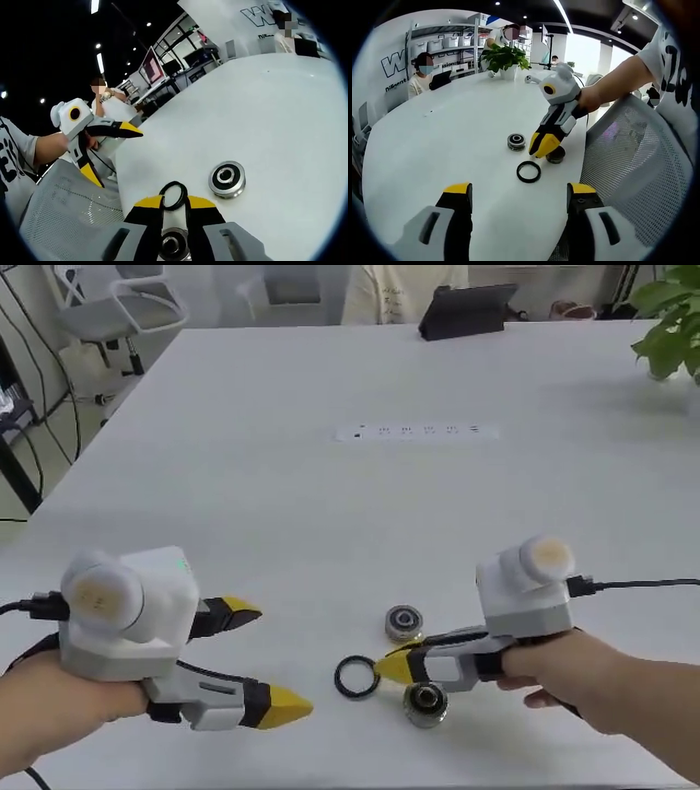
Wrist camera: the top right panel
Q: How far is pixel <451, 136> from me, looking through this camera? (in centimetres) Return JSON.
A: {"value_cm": 27.5}
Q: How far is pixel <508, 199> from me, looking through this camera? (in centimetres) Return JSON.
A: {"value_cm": 16.8}
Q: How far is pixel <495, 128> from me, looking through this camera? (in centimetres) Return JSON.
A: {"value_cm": 32.0}
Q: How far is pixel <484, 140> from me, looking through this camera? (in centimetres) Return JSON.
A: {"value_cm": 27.6}
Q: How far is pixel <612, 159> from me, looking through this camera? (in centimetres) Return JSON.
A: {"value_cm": 19.6}
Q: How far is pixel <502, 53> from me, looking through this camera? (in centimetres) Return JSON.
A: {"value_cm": 71.3}
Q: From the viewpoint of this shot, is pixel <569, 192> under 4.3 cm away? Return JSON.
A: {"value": false}
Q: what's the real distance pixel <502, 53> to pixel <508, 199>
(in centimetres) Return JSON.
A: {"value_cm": 91.1}
